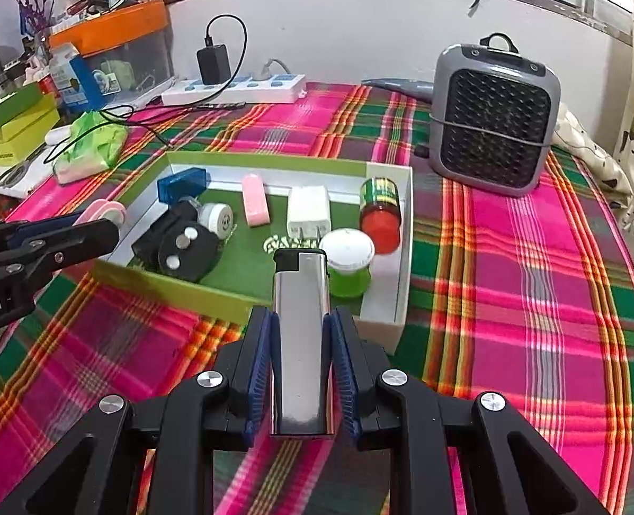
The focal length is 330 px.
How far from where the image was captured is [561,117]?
1.092ft

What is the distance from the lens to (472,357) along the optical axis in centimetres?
17.6

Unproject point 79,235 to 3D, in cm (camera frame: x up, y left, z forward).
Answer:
(0.9, 11.3, 12.6)

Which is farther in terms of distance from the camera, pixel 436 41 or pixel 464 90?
pixel 436 41

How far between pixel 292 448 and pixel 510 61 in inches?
12.21

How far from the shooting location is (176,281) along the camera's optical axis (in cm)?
17.9

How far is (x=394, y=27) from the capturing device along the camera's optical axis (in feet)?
1.63

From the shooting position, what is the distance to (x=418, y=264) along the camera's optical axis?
0.748ft

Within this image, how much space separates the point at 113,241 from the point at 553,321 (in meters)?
0.28

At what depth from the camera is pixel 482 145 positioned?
24.8cm

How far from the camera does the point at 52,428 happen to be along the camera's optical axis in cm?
14.0

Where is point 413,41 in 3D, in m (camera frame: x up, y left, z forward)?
(0.410, -0.194, 0.508)

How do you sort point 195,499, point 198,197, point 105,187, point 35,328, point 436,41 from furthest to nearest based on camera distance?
point 436,41, point 105,187, point 198,197, point 35,328, point 195,499

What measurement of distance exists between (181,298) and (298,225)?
0.320ft

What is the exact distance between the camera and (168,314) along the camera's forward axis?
0.21 meters

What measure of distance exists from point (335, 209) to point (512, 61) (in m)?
0.20

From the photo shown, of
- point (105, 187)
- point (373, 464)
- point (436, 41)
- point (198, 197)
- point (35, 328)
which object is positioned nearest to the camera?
point (373, 464)

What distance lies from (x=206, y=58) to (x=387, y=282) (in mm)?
461

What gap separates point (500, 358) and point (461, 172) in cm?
17.4

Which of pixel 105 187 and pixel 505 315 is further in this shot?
pixel 105 187

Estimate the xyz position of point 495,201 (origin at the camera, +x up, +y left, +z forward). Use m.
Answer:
(0.050, -0.171, 0.274)

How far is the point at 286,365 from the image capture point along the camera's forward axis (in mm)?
112

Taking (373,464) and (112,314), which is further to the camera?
(112,314)
